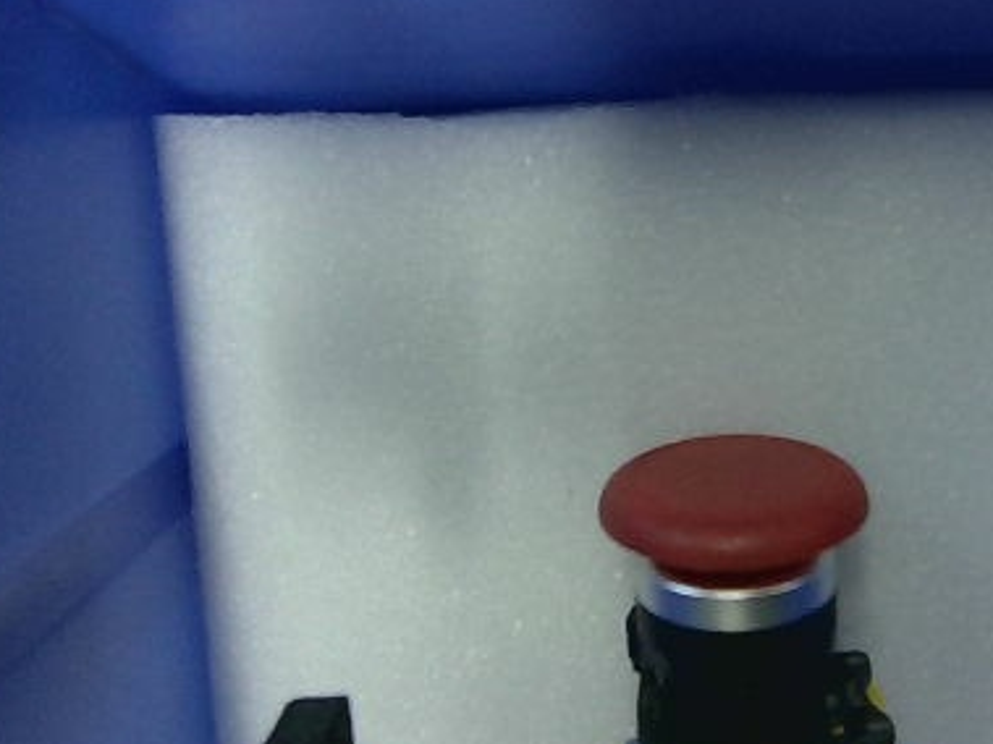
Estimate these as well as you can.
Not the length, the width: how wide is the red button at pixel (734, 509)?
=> 0.037 metres
